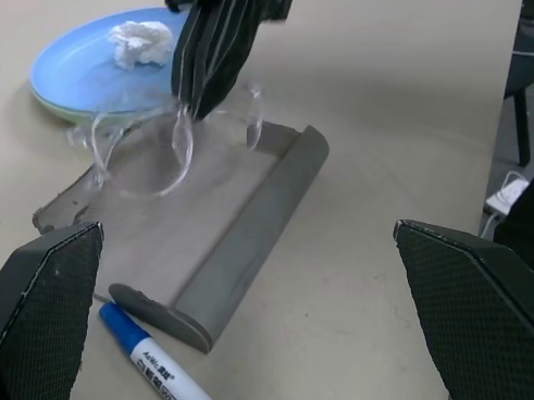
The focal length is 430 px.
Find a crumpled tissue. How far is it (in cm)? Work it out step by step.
Pixel: (139, 42)
Opposite edges: (139, 22), (144, 64)
Apparent size = sqrt((144 - 139)^2 + (64 - 22)^2) = 42 px
Real size ≈ 3.7 cm
Depth = focal length * real size / apparent size = 430 * 3.7 / 42 = 37.9 cm
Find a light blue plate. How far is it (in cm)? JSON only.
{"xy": [87, 62], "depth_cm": 42.7}
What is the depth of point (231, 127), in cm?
32.3
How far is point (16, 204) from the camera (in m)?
0.294
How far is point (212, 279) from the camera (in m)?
0.196
